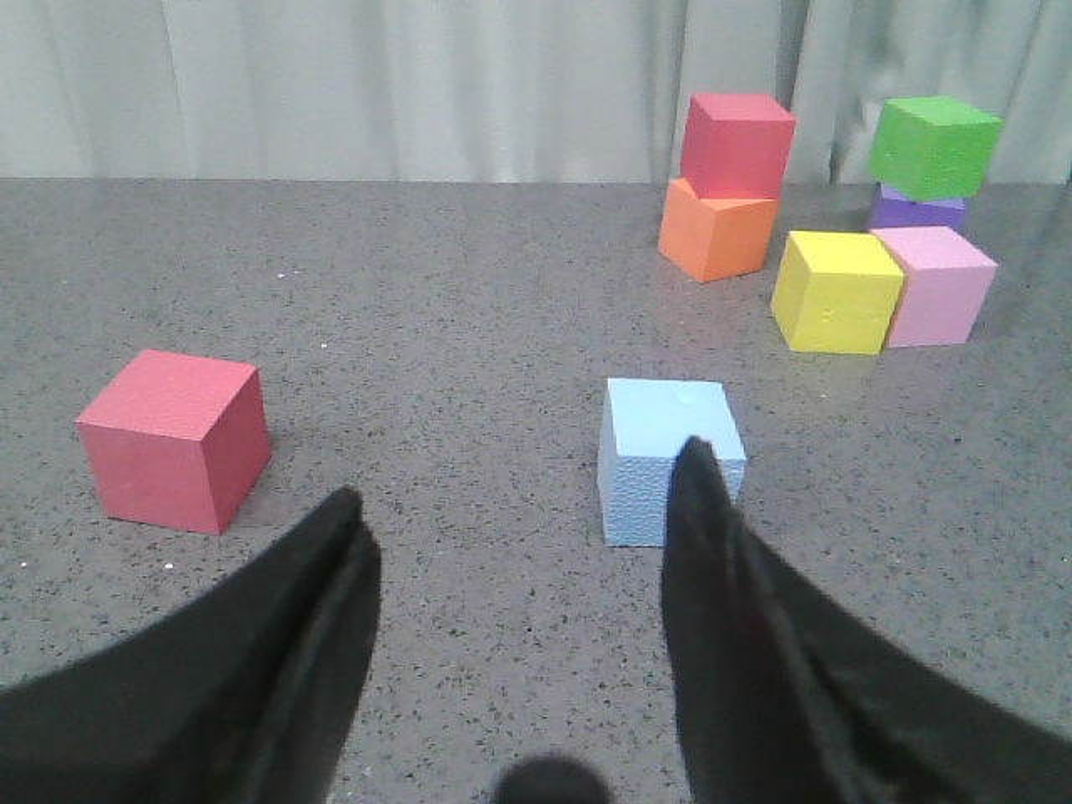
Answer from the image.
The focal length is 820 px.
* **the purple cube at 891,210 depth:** 64 cm
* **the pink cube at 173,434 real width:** 9 cm
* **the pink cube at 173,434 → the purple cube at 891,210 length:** 53 cm
